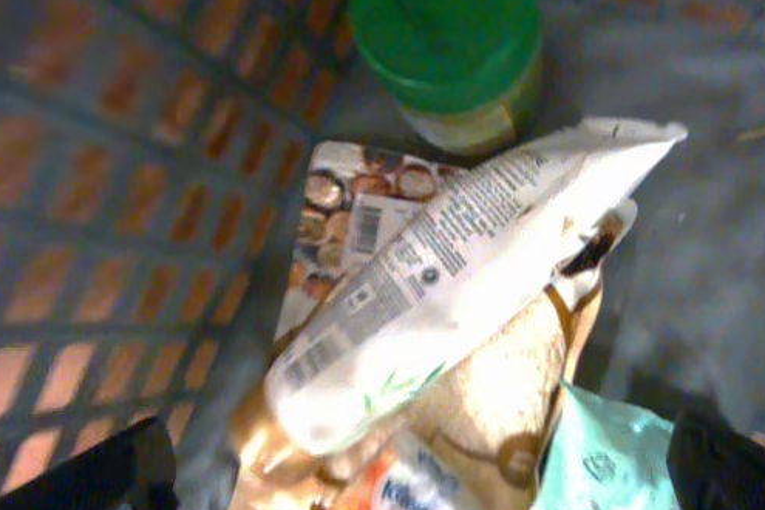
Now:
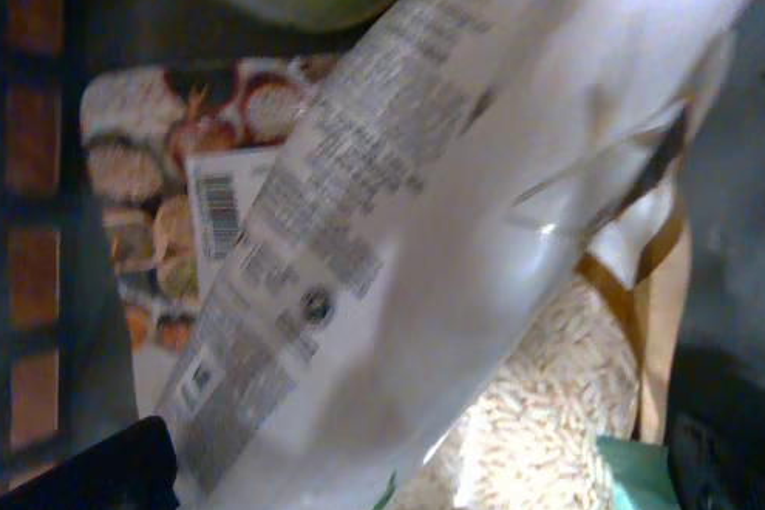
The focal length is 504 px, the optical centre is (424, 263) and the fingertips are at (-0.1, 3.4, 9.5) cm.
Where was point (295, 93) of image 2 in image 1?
[431, 179]
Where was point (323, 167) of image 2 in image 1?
[448, 217]
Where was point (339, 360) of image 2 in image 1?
[435, 300]
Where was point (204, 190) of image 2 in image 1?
[362, 212]
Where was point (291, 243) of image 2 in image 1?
[424, 246]
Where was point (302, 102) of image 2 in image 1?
[434, 184]
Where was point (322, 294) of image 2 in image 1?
[433, 271]
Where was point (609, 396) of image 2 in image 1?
[549, 361]
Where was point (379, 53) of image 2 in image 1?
[486, 177]
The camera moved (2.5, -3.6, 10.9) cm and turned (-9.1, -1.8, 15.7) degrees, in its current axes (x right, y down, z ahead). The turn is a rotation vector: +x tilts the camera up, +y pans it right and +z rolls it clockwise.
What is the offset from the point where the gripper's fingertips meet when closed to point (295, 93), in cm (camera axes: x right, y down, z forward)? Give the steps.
In image 1: (431, 179)
Lens distortion: small
Corrected for the turn = (431, 179) rotated by (9.1, 1.8, -15.7) degrees = (412, 94)
Disparity in x = 412 − 295 = 117 px
Pixels from centre = 412 − 424 = -12 px
Depth = (focal length × move right − pixels from centre × move ahead) ÷ disparity = (504 × 2.5 − (-12) × 10.9) ÷ 117 = (1260 − (-130.8)) ÷ 117 = 1390.8 ÷ 117 = 11.9 cm
Right of the camera = (x − centre x) × depth ÷ focal length = (295 − 424) × 11.9 ÷ 504 = -3.0 cm
Down from the camera = (y − centre y) × depth ÷ focal length = (93 − 263) × 11.9 ÷ 504 = -4.0 cm
From the fingertips = (right, down, depth) − fingertips = (-3.0, -4.0, 11.9) − (-0.1, 3.4, 9.5) = (-2.9, -7.4, 2.4) cm
Between the fingers? no
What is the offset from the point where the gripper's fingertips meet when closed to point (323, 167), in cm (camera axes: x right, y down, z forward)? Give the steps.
In image 1: (448, 217)
Lens distortion: small
Corrected for the turn = (448, 217) rotated by (9.1, 1.8, -15.7) degrees = (440, 128)
Disparity in x = 440 − 323 = 117 px
Pixels from centre = 440 − 424 = 16 px
Depth = (focal length × move right − pixels from centre × move ahead) ÷ disparity = (504 × 2.5 − 16 × 10.9) ÷ 117 = (1260 − 174.4) ÷ 117 = 1085.6 ÷ 117 = 9.3 cm
Right of the camera = (x − centre x) × depth ÷ focal length = (323 − 424) × 9.3 ÷ 504 = -1.9 cm
Down from the camera = (y − centre y) × depth ÷ focal length = (167 − 263) × 9.3 ÷ 504 = -1.8 cm
From the fingertips = (right, down, depth) − fingertips = (-1.9, -1.8, 9.3) − (-0.1, 3.4, 9.5) = (-1.8, -5.2, -0.2) cm
Between the fingers? no
